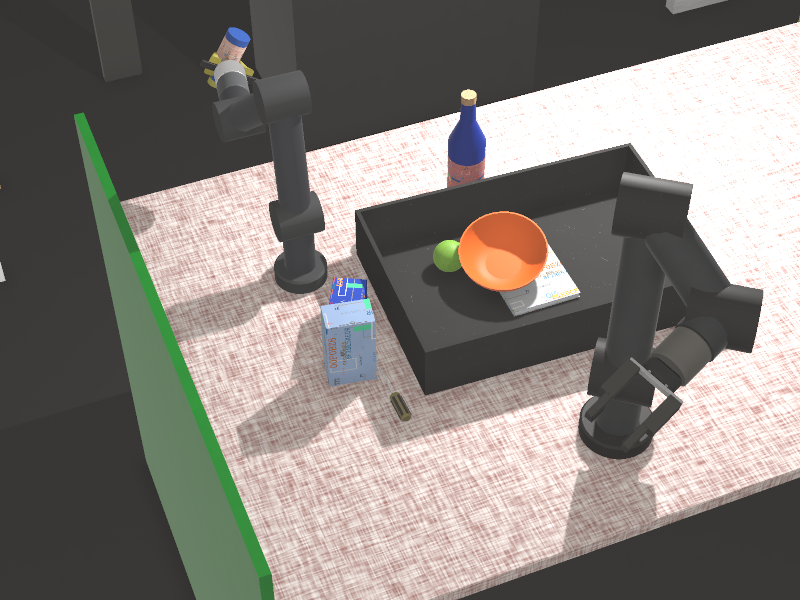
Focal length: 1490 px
Estimate how far from the lens the screwdriver at [398, 403] is. Answer in meters. Reply in plain English.
The camera sees the screwdriver at [398, 403] at a depth of 2.72m.
depth check: the spot at [250, 144] beyond the spot at [417, 439]? Reply YES or NO.
YES
Guess how far the bowl at [503, 251] is from the lens. Answer in meters. Reply in plain English.
Looking through the camera, the bowl at [503, 251] is about 2.97m away.
In terms of distance to the camera, which is greater: the spot at [631, 155] or the spot at [530, 527]? Reply in plain English.
As for the spot at [631, 155] and the spot at [530, 527], the farther away is the spot at [631, 155].
